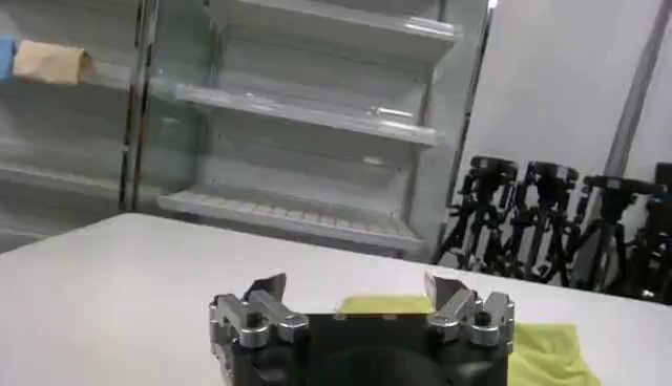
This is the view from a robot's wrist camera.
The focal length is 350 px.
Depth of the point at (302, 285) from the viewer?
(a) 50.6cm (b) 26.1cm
(a) 50.6cm
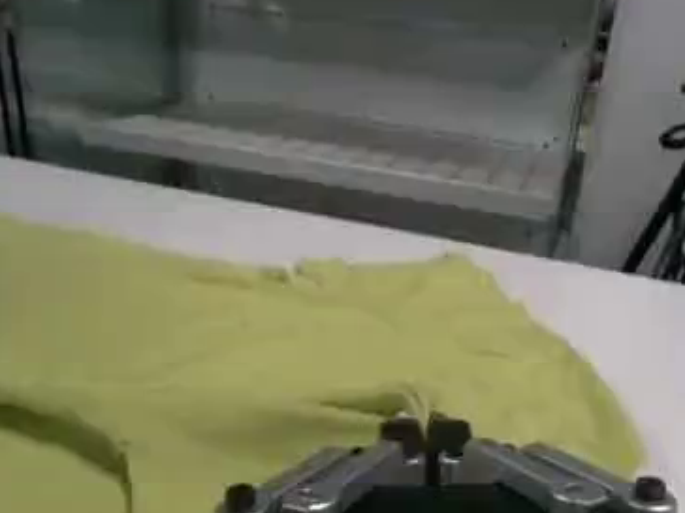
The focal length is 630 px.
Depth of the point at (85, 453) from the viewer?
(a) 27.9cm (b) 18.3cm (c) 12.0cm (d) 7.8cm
(a) 27.9cm
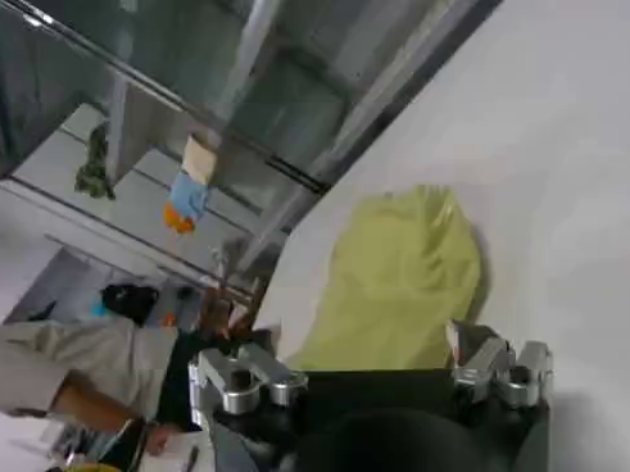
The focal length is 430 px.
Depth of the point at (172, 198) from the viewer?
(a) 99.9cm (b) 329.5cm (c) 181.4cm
(c) 181.4cm
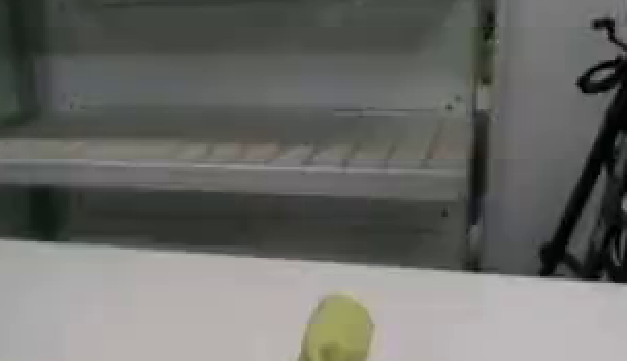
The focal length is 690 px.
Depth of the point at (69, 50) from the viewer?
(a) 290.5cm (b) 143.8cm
(b) 143.8cm
